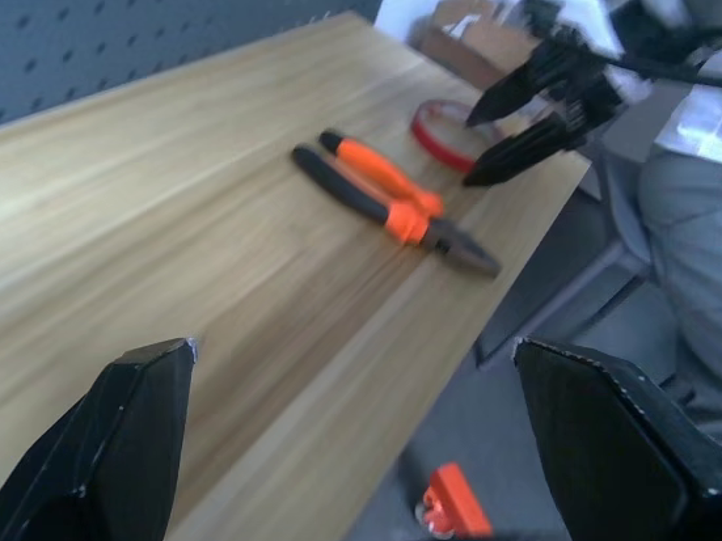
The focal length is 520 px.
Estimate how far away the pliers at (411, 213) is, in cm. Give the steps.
True span ≈ 14.6 cm
Opposite edges: (327, 154), (497, 273)
Span in pixels = sqrt((497 - 327)^2 + (273 - 154)^2) = 208 px
Distance = focal length * true span / span in pixels = 520 * 14.6 / 208 = 36.5 cm
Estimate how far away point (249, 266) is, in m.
0.288
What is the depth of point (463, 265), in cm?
33.3
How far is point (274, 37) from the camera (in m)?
0.459
